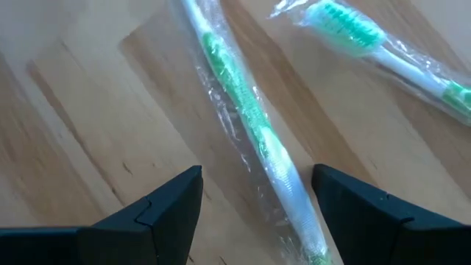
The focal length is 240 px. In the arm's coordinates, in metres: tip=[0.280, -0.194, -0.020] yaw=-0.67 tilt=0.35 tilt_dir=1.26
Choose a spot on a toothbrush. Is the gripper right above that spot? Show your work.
Toothbrush: pixel (228, 67)
Spot straight below the gripper: (263, 172)
Gap right in the image ≈ -0.013 m
Gap up in the image ≈ 0.044 m
Image right, in the arm's axes = (cos(yaw), sin(yaw)) = (cos(-0.67), sin(-0.67)) = (0.784, -0.621)
Image up, in the arm's axes = (-sin(yaw), cos(yaw)) = (0.621, 0.784)
Move = gap right × image right + gap up × image up = -0.013 × (0.784, -0.621) + 0.044 × (0.621, 0.784) = (0.017, 0.043) m
Target = tip + move = (0.280, -0.194) + (0.017, 0.043) = (0.297, -0.151) m
Length of the move = √(0.017² + 0.043²) = 0.046 m
Lined up (within 0.02 m)? 0.046 ≥ 0.02, so no
